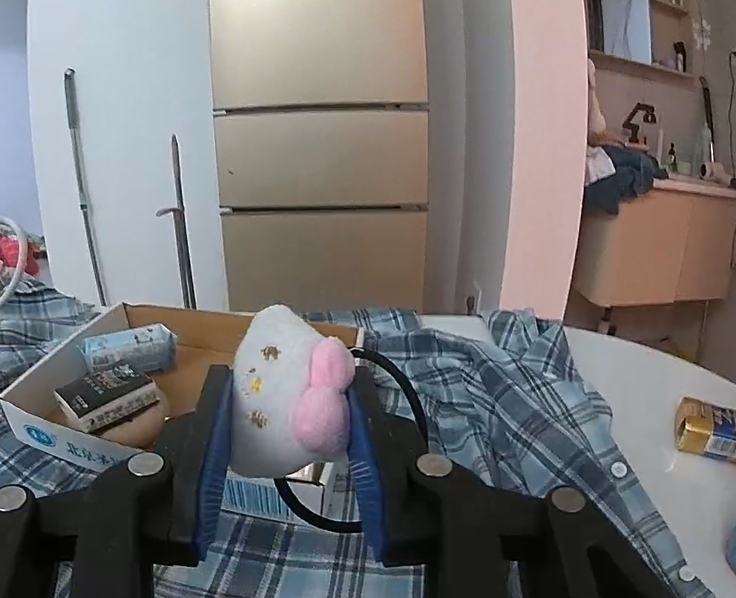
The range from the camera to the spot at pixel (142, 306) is 0.40 metres.
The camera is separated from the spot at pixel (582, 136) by 1.14 metres.
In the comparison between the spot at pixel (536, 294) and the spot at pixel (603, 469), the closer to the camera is the spot at pixel (603, 469).
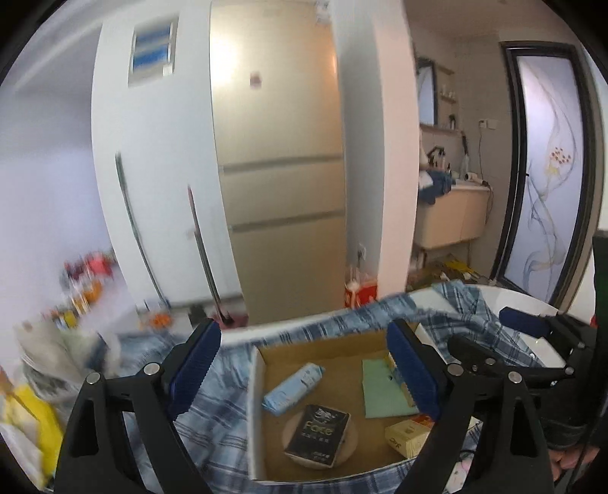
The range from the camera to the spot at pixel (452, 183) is 1.18 metres.
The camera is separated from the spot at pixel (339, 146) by 0.90 metres.
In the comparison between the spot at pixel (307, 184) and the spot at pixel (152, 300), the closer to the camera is the spot at pixel (307, 184).
